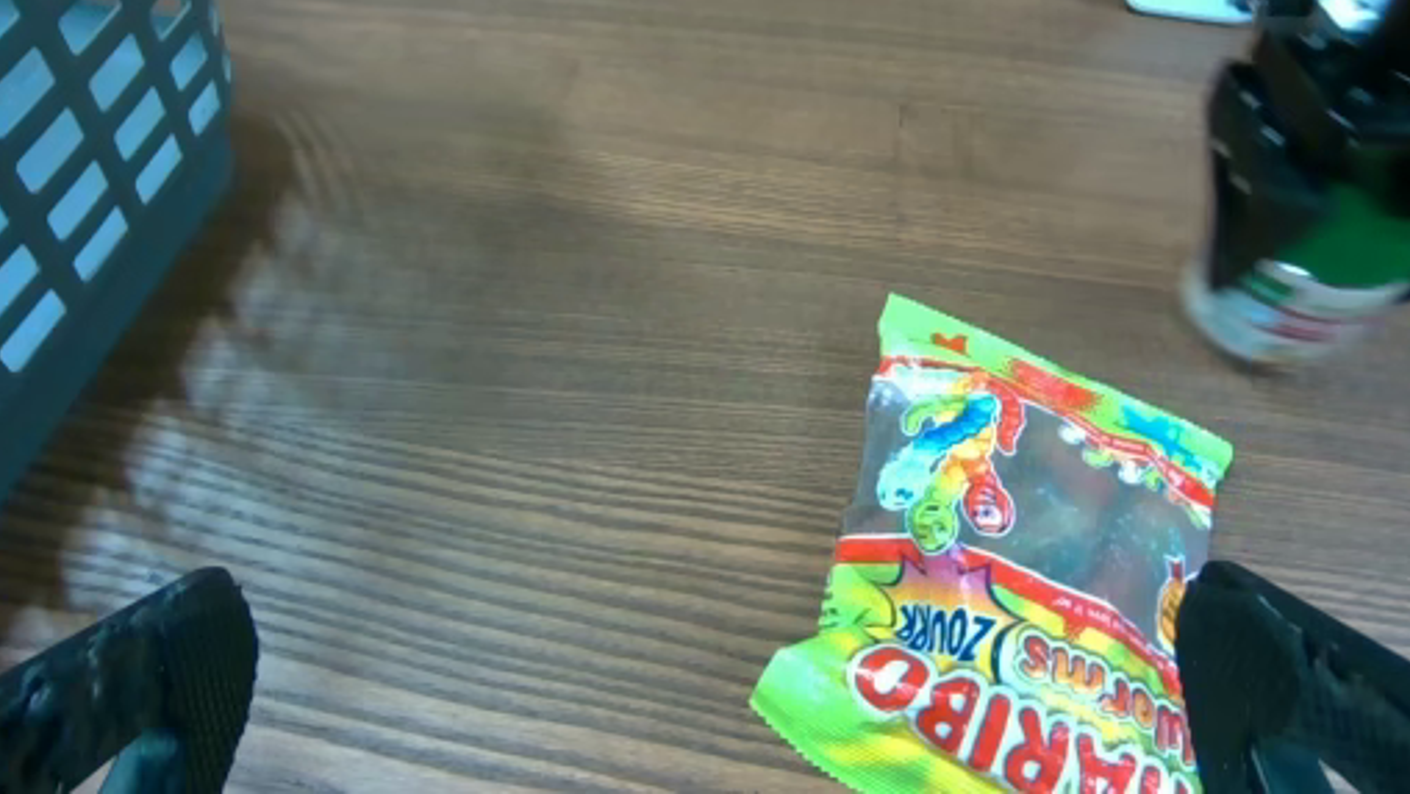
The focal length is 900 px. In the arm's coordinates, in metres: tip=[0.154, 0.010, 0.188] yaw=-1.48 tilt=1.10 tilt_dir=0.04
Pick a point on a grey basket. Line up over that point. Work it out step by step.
Grey basket: pixel (31, 70)
Where the gripper would land: below the image
Offset right in the image ≈ -0.186 m
Offset up in the image ≈ 0.169 m
Image right, in the arm's axes = (cos(yaw), sin(yaw)) = (cos(-1.48), sin(-1.48)) = (0.091, -0.996)
Image up, in the arm's axes = (-sin(yaw), cos(yaw)) = (0.996, 0.091)
Move = offset right × image right + offset up × image up = -0.186 × (0.091, -0.996) + 0.169 × (0.996, 0.091) = (0.151, 0.201) m
New position = tip + move = (0.154, 0.010) + (0.151, 0.201) = (0.305, 0.211) m
Distance to move = √(0.151² + 0.201²) = 0.251 m
Lined up before the move (within 0.02 m)? 0.251 ≥ 0.02, so no
